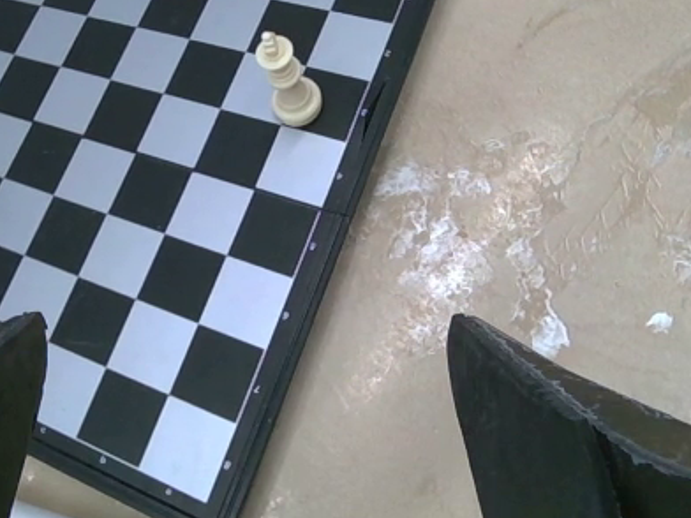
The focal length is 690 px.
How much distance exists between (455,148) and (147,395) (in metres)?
0.192

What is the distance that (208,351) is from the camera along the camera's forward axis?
0.319 meters

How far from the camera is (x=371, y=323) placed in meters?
0.332

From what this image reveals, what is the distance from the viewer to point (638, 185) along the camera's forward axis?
332 millimetres

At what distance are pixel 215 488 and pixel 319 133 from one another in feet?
0.568

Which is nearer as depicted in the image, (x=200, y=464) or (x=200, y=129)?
(x=200, y=464)

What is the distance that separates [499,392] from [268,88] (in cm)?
26.6

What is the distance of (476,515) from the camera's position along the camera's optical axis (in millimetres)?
304

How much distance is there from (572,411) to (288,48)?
24.0cm

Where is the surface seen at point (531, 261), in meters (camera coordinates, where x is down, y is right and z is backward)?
(0.001, 0.086, -0.330)

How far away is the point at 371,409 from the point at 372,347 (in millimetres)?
28

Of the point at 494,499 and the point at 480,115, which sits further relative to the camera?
the point at 480,115

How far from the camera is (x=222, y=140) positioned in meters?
0.348

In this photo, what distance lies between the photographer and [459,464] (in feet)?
1.017

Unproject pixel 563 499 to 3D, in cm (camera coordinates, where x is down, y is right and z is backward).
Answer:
(3.1, 2.8, -9.4)

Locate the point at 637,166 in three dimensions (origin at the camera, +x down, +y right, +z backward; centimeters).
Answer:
(-4.4, 13.7, -33.5)

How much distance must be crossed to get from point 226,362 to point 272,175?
0.093 meters

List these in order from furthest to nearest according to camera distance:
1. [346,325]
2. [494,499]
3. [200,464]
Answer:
[346,325]
[200,464]
[494,499]

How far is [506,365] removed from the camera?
4.50 inches

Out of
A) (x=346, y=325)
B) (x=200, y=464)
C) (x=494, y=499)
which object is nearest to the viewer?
(x=494, y=499)

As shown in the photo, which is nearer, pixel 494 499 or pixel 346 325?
pixel 494 499

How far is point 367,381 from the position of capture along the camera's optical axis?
0.325 meters

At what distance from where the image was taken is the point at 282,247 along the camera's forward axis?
32.7 centimetres
